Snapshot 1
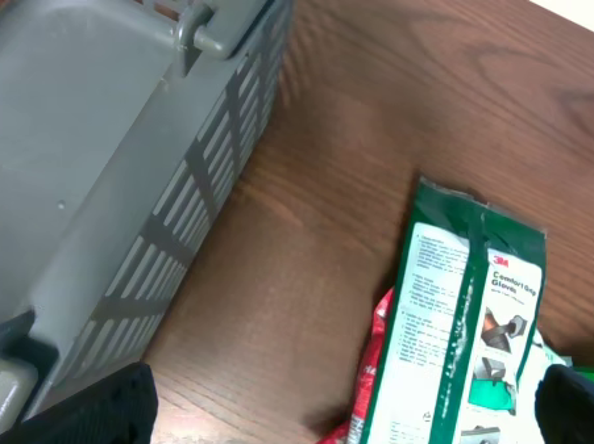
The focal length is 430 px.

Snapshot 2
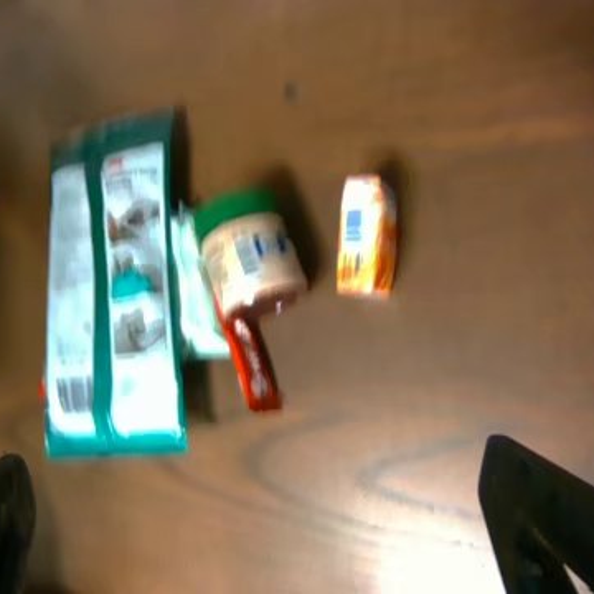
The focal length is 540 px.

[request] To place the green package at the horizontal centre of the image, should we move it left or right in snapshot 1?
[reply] Left
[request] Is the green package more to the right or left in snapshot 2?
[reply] Left
